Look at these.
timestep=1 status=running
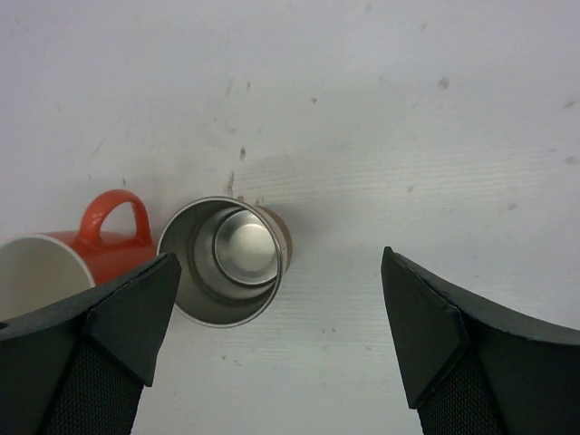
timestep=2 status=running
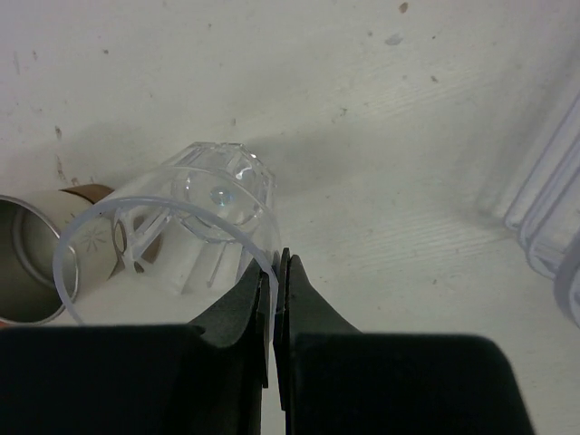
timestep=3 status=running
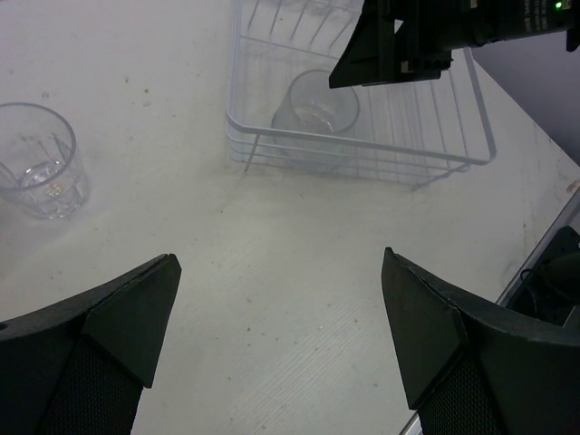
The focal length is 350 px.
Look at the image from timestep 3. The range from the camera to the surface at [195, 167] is 41.7 cm.
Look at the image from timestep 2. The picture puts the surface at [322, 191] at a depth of 24.6 cm.
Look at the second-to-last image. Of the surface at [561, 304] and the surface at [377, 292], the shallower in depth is the surface at [561, 304].
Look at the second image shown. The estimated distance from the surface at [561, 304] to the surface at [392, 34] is 17.4 cm.
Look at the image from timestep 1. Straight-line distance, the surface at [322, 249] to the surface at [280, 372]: 10.7 cm.
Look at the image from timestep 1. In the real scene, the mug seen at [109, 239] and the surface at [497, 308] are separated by 23.3 cm, point to point.
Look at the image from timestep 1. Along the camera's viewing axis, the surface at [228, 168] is 28.8 cm out.
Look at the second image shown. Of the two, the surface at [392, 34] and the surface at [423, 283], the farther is the surface at [423, 283].
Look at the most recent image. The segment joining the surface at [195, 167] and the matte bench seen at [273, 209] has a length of 10.3 cm.
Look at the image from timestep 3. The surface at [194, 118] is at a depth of 43.9 cm.
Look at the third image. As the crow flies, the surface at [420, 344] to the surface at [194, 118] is 40.4 cm.
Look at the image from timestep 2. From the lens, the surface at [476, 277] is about 24.7 cm away.
